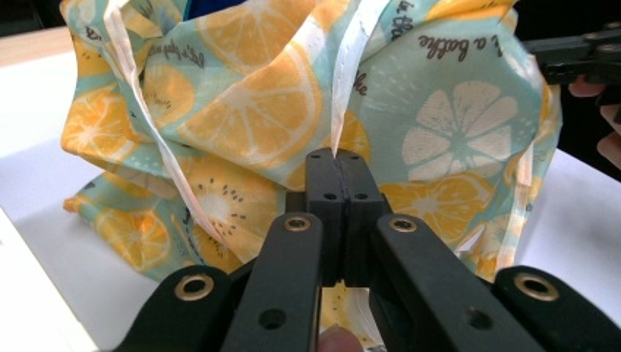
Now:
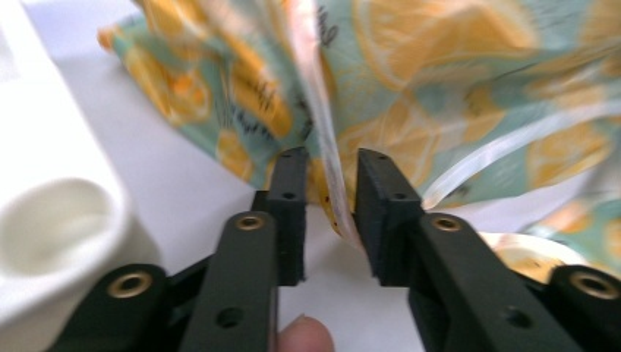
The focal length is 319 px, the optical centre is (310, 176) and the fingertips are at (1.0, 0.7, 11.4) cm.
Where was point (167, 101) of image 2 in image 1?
[138, 249]
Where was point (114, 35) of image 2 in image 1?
[81, 203]
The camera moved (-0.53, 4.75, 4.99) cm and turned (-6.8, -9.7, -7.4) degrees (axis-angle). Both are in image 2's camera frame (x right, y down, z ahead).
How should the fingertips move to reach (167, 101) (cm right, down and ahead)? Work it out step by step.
In image 1: (138, 249)
Lens distortion: small
Corrected for the turn = (138, 249) rotated by (6.8, 9.7, 7.4) degrees = (200, 189)
Parallax in y = 189 - 101 = 88 px
Pixels from centre = 189 - 176 = 13 px
Depth = (focal length * move down - pixels from centre * move ahead) / parallax = (319 * 4.75 - 13 * 4.99) / 88 = (1515.25 - 64.87) / 88 = 1450.38 / 88 = 16.5 cm
Right of the camera = (x - centre x) * depth / focal length = (167 - 310) * 16.5 / 319 = -7.4 cm
Down from the camera = (y - centre y) * depth / focal length = (101 - 176) * 16.5 / 319 = -3.9 cm
Offset = (right, down, depth) - fingertips = (-7.4, -3.9, 16.5) - (1.0, 0.7, 11.4) = (-8.4, -4.6, 5.1) cm
Between the fingers? no
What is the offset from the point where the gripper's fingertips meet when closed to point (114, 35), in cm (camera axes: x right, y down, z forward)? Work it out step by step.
In image 1: (81, 203)
Lens distortion: small
Corrected for the turn = (81, 203) rotated by (6.8, 9.7, 7.4) degrees = (155, 141)
Parallax in y = 141 - 35 = 106 px
Pixels from centre = 141 - 176 = -35 px
Depth = (focal length * move down - pixels from centre * move ahead) / parallax = (319 * 4.75 - (-35) * 4.99) / 106 = (1515.25 - (-174.65)) / 106 = 1689.9 / 106 = 15.9 cm
Right of the camera = (x - centre x) * depth / focal length = (114 - 310) * 15.9 / 319 = -9.8 cm
Down from the camera = (y - centre y) * depth / focal length = (35 - 176) * 15.9 / 319 = -7.0 cm
Offset = (right, down, depth) - fingertips = (-9.8, -7.0, 15.9) - (1.0, 0.7, 11.4) = (-10.8, -7.7, 4.5) cm
Between the fingers? no
